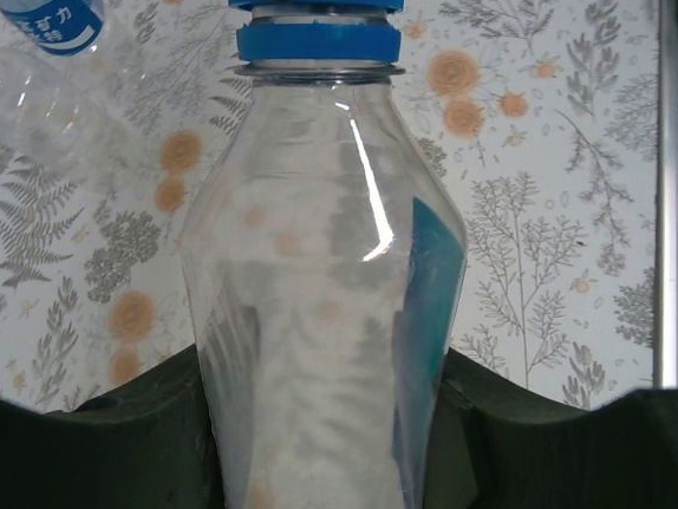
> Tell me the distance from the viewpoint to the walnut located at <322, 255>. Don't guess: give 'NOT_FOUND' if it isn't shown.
NOT_FOUND
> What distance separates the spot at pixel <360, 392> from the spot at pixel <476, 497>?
Around 2.5 cm.
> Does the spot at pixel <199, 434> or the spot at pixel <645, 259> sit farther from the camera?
The spot at pixel <645, 259> is deeper.
